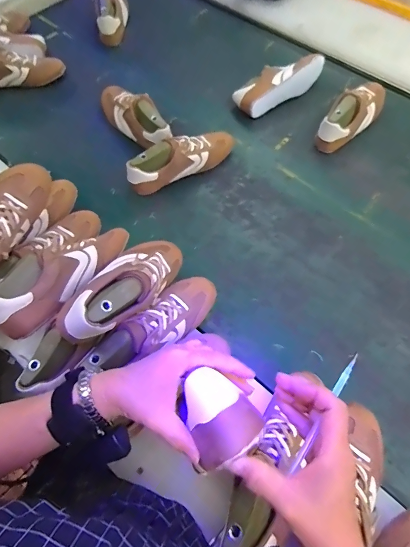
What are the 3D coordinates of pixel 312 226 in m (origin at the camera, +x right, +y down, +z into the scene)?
(0.232, -0.102, 0.772)

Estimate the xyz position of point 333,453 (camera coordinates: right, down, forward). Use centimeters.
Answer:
(10.3, 14.5, 28.9)

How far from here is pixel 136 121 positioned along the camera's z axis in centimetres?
84.9

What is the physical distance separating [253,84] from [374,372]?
2.367 feet

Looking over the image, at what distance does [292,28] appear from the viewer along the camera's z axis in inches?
42.21

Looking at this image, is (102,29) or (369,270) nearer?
(369,270)

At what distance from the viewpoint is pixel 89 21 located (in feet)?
3.732

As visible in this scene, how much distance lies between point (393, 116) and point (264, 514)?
3.120 feet

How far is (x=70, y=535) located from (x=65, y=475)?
38.5 cm

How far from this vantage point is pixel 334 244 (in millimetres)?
752

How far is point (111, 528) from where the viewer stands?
0.860 feet

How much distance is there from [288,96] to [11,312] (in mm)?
829

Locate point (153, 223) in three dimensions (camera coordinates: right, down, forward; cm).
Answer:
(-11.3, -11.0, 79.0)

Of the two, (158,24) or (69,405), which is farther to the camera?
(158,24)

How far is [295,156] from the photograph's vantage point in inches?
34.38

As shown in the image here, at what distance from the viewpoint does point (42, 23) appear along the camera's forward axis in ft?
3.721

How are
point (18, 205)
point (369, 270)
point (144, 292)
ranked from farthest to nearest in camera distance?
point (369, 270)
point (18, 205)
point (144, 292)

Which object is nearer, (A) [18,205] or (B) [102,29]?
(A) [18,205]

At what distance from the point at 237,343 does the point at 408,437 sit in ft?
1.077

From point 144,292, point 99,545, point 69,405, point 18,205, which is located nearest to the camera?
point 99,545

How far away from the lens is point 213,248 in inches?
29.73

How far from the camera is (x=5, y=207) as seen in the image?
1.883 feet

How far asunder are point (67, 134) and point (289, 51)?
2.259 feet
